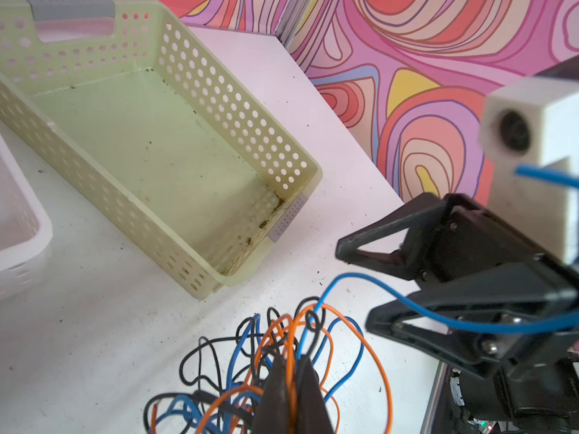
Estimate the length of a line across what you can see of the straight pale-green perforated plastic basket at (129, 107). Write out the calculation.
Physical size ~ 22.3 cm
Opposite edges: (60, 173), (190, 32)
Size in pixels = sqrt((190 - 60)**2 + (173 - 32)**2) = 192 px
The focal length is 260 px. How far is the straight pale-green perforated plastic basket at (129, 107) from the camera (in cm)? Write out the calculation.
Depth = focal length * physical size / size in pixels = 260 * 22.3 / 192 = 30.2 cm
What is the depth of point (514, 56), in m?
0.449
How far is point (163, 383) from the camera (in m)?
0.221
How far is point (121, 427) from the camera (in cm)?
19.6
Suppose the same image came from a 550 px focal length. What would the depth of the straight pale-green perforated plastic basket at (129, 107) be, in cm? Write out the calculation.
Depth = focal length * physical size / size in pixels = 550 * 22.3 / 192 = 63.9 cm
